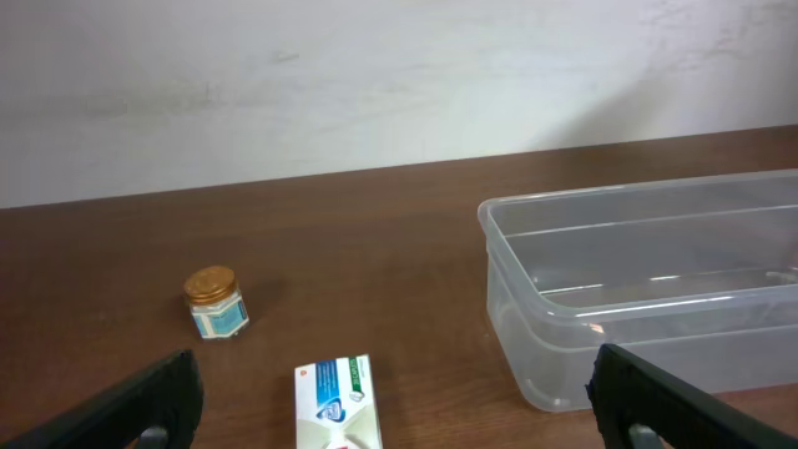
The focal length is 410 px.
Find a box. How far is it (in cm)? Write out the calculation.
Pixel: (337, 405)
Edge pixels: (295, 404), (374, 402)
Apparent span = √((374 - 295)² + (404 - 402)²) = 79 px
True span ≈ 4.9 cm
Depth = focal length × true span / apparent span = 410 × 4.9 / 79 = 25.4 cm
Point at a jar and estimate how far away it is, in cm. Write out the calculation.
Pixel: (215, 298)
Edge pixels: (205, 268), (226, 337)
Apparent span = √((226 - 205)² + (337 - 268)²) = 72 px
True span ≈ 6.0 cm
Depth = focal length × true span / apparent span = 410 × 6.0 / 72 = 34.2 cm
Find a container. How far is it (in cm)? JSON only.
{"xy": [650, 267], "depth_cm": 34.7}
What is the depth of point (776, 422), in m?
0.247
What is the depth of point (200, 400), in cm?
9.6
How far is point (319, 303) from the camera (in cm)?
36.8
